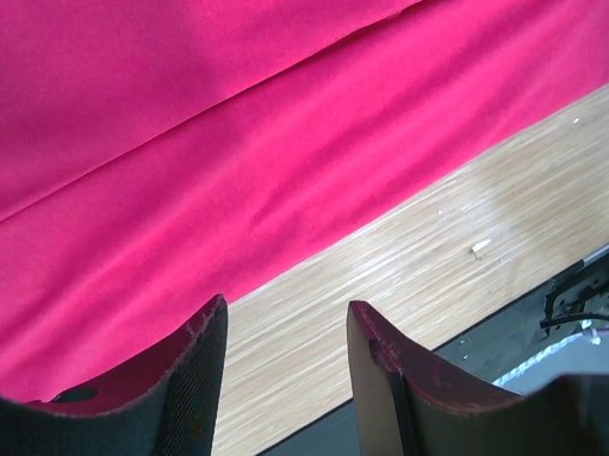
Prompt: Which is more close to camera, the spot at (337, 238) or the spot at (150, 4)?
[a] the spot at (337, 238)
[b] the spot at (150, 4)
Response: b

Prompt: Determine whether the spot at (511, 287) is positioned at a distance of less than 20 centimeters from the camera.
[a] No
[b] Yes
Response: a

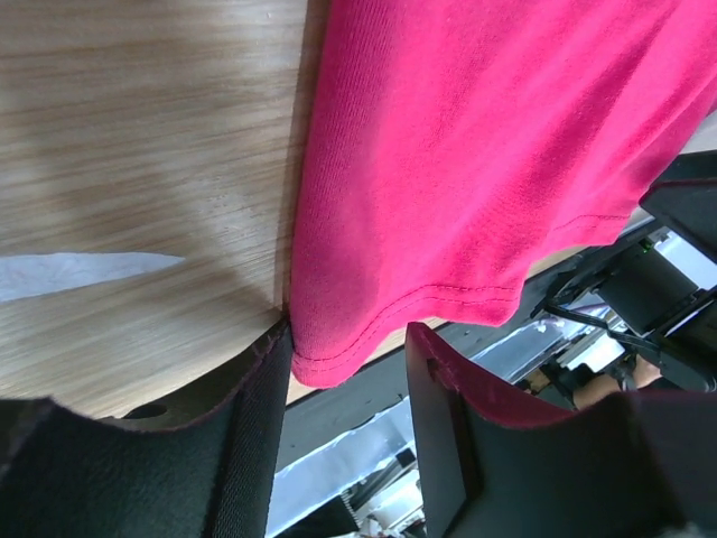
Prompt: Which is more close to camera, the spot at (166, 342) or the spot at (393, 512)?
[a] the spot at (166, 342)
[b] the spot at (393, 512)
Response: a

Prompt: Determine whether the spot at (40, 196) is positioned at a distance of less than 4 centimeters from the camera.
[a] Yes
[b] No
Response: b

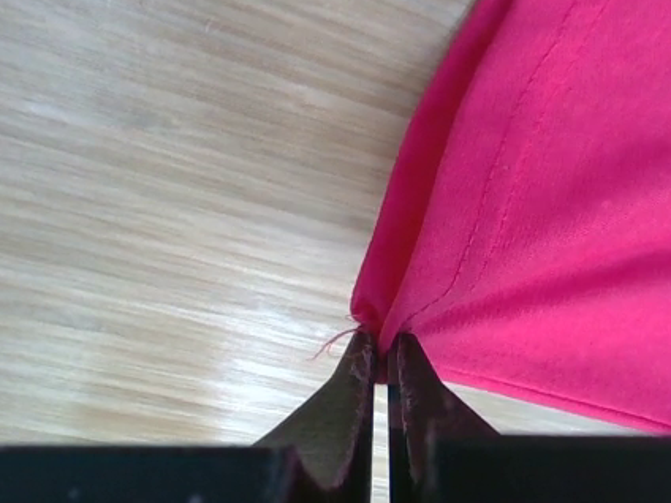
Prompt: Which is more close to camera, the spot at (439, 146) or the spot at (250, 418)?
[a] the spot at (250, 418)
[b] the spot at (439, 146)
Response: b

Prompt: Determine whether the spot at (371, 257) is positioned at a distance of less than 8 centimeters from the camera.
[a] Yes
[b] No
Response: b

